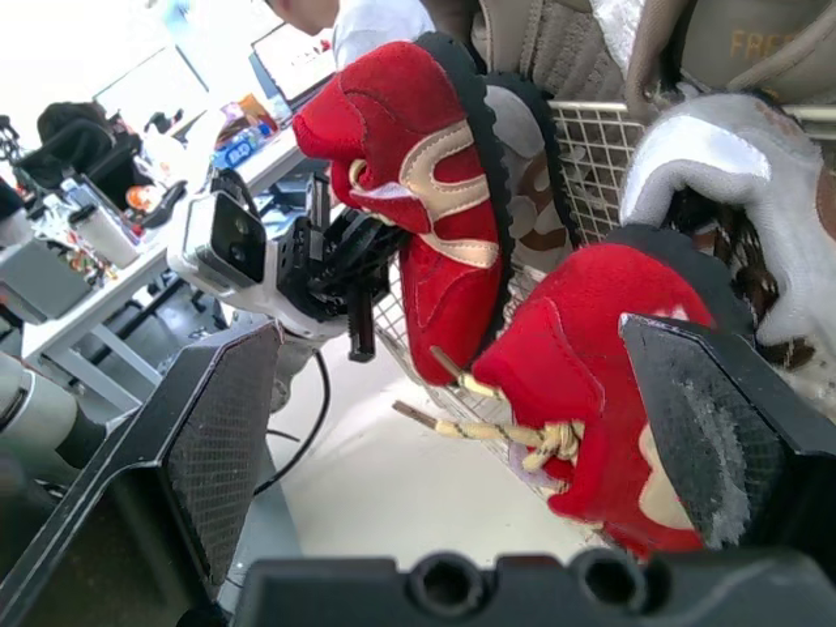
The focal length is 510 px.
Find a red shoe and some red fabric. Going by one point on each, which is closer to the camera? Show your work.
Red shoe: pixel (401, 123), depth ~ 18.2 cm
Red fabric: pixel (562, 369), depth ~ 13.4 cm
Comparison: 13.4 < 18.2
Closer to the camera: red fabric
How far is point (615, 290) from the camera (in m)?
0.14
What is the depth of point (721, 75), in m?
0.18
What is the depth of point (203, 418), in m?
0.07
